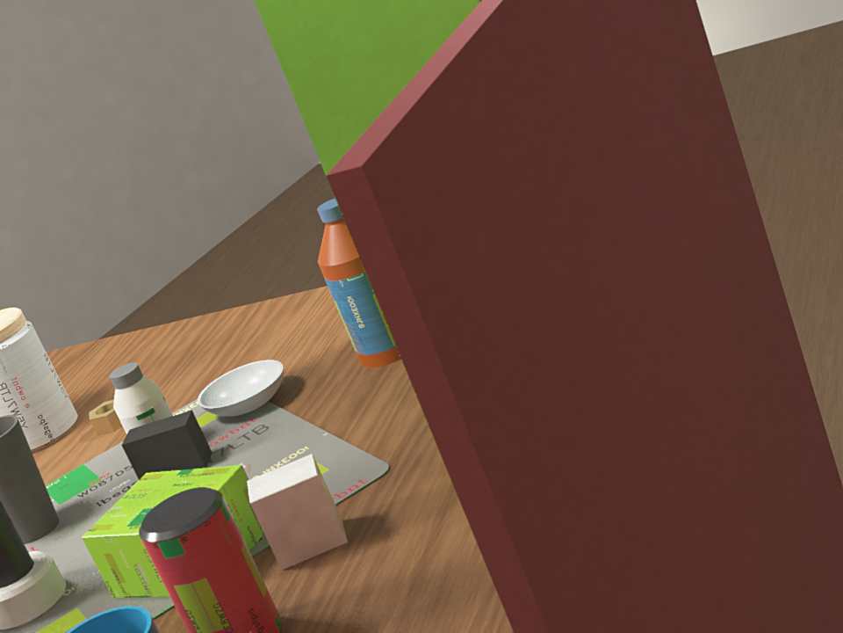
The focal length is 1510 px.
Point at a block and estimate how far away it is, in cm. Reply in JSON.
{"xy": [167, 445], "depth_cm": 144.2}
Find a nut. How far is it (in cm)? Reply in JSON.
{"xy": [104, 418], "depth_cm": 162.9}
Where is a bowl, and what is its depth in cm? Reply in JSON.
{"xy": [242, 389], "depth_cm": 158.5}
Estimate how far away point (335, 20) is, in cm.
116.3
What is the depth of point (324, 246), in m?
1.501
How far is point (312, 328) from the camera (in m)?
1.701
